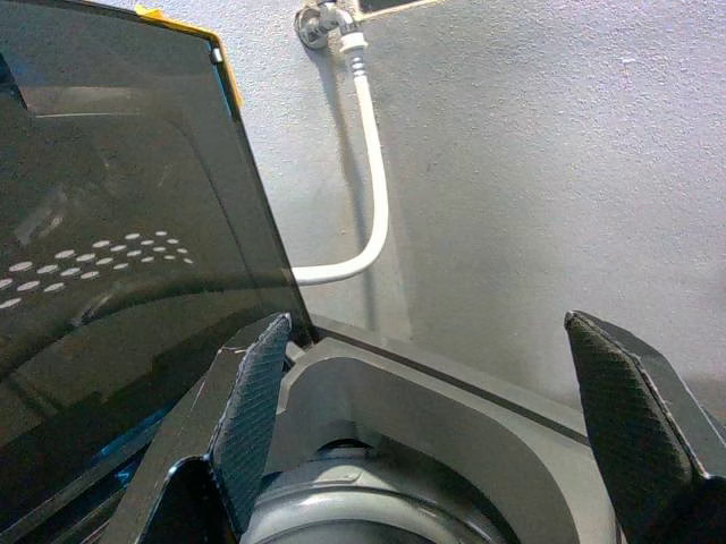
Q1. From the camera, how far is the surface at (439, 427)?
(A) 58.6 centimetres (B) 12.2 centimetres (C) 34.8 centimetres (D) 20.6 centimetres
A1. (C)

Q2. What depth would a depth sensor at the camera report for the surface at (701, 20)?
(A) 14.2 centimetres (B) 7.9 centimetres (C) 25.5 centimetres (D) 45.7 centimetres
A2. (D)

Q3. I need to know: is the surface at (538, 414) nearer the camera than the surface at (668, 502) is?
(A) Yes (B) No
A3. (B)

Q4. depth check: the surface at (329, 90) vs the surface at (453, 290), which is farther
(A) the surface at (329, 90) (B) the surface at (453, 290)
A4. (B)

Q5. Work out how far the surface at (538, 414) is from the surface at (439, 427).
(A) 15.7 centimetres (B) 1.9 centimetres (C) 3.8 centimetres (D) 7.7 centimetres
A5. (D)

